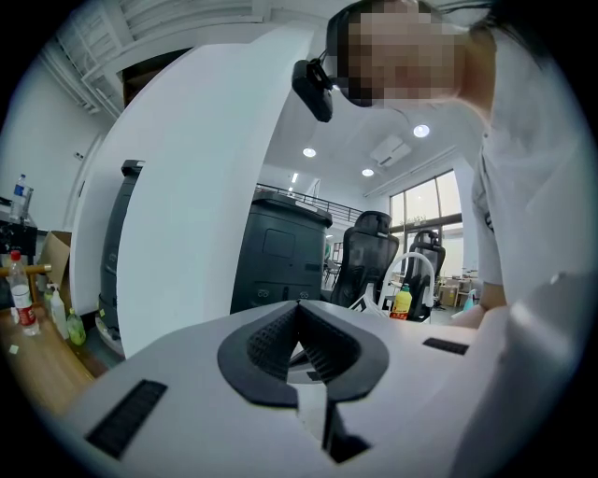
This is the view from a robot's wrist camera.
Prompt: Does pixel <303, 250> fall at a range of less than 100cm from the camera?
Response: yep

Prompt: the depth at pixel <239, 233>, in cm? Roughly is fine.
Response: About 41cm from the camera.

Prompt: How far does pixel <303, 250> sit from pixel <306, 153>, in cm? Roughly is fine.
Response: roughly 590cm

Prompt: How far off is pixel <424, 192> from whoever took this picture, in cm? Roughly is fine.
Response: Approximately 413cm.

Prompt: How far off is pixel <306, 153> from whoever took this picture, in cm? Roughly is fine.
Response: 543cm from the camera.

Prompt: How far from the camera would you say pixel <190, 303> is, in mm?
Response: It's about 192mm away.

